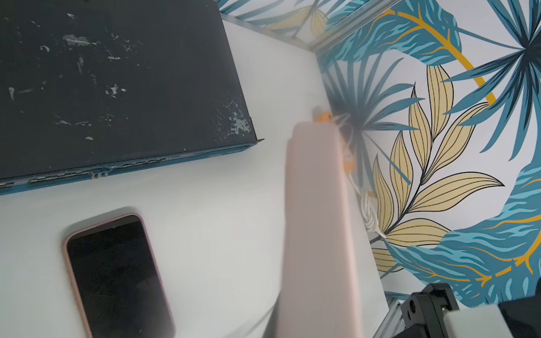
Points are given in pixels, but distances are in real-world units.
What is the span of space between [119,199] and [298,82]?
18.54 inches

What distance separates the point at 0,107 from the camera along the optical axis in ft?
0.865

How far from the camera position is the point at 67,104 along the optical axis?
11.67 inches

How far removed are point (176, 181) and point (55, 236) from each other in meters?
0.132

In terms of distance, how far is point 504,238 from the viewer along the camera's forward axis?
540 millimetres

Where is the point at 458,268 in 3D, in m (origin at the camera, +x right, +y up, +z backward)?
(0.461, -0.228, -0.618)

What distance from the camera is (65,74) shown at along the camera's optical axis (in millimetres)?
301

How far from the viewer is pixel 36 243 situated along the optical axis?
11.61 inches

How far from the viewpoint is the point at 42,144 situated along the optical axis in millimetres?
277

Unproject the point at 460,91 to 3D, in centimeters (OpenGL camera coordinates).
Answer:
(44.1, 16.8, -55.4)

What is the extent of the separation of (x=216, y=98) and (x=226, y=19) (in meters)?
0.241

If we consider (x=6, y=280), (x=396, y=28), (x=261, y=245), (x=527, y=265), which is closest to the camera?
(x=6, y=280)

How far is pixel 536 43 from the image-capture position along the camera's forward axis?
0.450 meters

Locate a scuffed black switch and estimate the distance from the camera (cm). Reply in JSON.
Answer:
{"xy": [70, 52], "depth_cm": 30.7}

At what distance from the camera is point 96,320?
0.304 m

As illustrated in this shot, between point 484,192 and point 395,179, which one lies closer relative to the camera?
point 484,192

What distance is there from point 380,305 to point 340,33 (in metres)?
0.697

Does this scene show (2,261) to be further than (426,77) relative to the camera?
No
